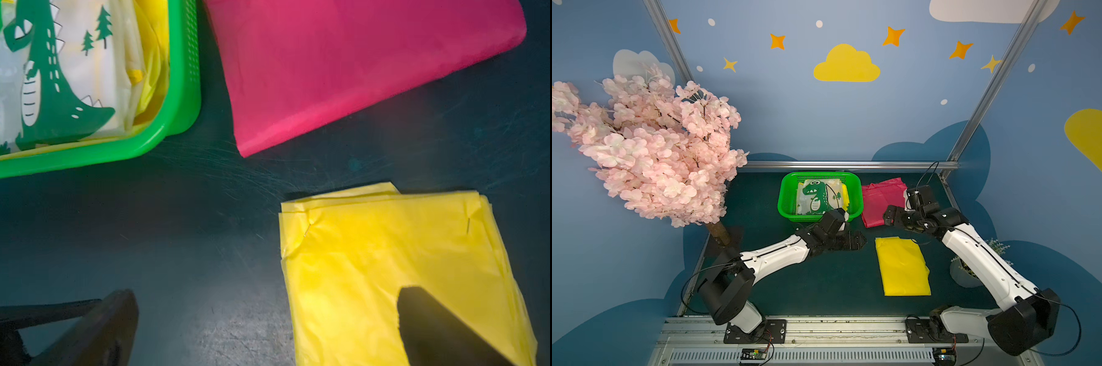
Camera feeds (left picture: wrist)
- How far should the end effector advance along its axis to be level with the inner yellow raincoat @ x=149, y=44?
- 289 mm
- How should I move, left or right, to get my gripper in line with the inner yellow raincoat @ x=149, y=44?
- Left
